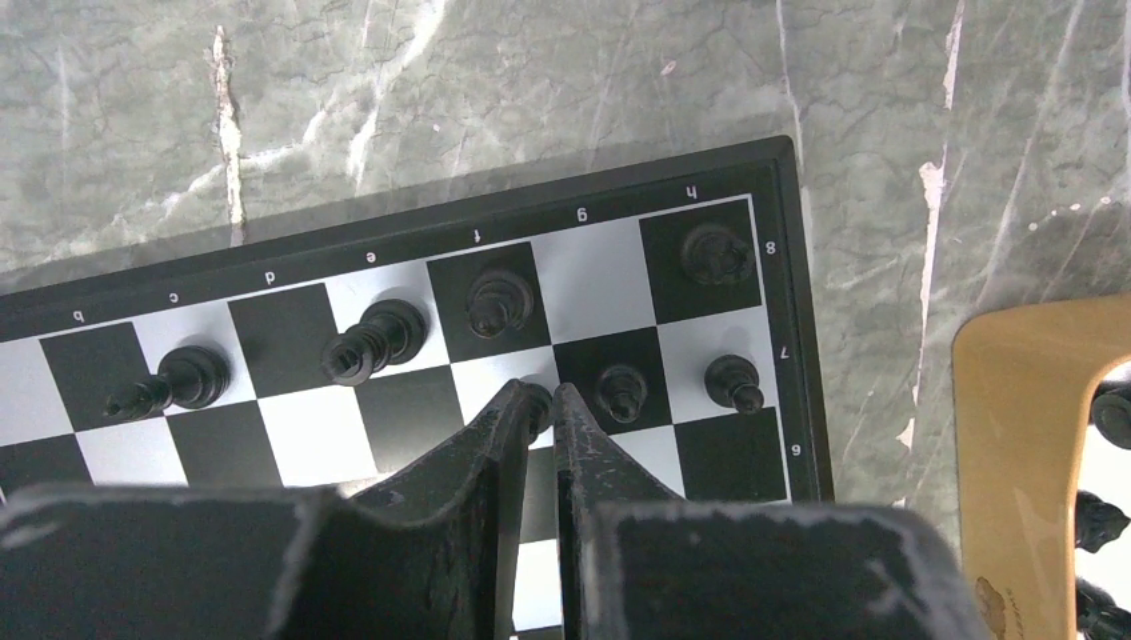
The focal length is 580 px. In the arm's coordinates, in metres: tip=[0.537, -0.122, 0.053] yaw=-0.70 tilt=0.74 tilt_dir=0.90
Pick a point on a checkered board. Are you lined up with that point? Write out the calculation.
Checkered board: at (256, 300)
Where the gripper would land if it went straight down: (546, 368)
Offset right in the picture: about -0.088 m
Offset up in the picture: about 0.020 m
Picture right, in the arm's axes = (cos(yaw), sin(yaw)) = (cos(-0.70), sin(-0.70)) = (0.765, -0.644)
Picture up, in the arm's axes = (-sin(yaw), cos(yaw)) = (0.644, 0.765)
Move = offset right * picture right + offset up * picture up = -0.088 * (0.765, -0.644) + 0.020 * (0.644, 0.765) = (-0.054, 0.072) m
New position = tip + move = (0.537, -0.122) + (-0.054, 0.072) = (0.483, -0.050) m
Length of the move = sqrt((-0.054)^2 + 0.072^2) = 0.090 m
Lined up (within 0.02 m)? 0.090 >= 0.02, so no
